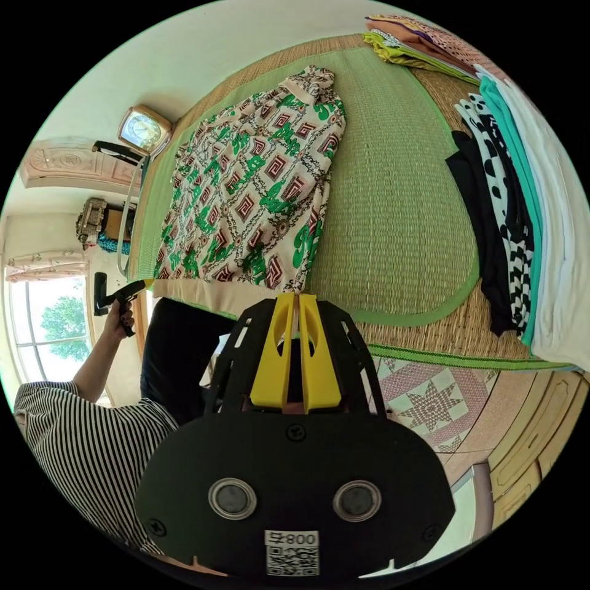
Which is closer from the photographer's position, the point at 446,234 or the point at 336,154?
the point at 446,234

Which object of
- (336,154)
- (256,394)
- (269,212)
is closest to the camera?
(256,394)

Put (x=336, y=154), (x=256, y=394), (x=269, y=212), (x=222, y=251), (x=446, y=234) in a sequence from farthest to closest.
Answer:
1. (x=222, y=251)
2. (x=269, y=212)
3. (x=336, y=154)
4. (x=446, y=234)
5. (x=256, y=394)

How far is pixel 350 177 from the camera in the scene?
0.526ft

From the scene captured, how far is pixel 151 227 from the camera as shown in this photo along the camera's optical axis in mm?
489

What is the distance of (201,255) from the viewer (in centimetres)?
30.1

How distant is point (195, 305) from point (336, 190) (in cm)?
33.4

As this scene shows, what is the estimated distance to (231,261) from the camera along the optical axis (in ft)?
0.826

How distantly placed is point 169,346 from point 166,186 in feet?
1.816

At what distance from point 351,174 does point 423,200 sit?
0.275 feet

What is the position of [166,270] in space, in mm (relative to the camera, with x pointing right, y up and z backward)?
(-357, 86, -388)

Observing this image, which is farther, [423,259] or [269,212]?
[269,212]

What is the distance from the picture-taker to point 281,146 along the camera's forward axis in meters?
0.205

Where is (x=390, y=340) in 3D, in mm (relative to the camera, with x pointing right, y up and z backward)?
(93, -38, -155)

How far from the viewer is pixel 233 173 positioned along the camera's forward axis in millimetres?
260

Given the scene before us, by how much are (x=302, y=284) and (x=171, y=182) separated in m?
0.615

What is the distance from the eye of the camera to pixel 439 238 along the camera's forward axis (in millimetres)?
123

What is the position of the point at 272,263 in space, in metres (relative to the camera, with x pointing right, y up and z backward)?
(-0.032, 0.049, -0.217)

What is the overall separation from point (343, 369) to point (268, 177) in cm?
27.4

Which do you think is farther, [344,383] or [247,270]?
[247,270]

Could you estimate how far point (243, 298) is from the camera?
0.250 meters

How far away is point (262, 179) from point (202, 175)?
0.724 feet

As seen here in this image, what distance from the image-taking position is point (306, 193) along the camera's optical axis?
18.3 centimetres
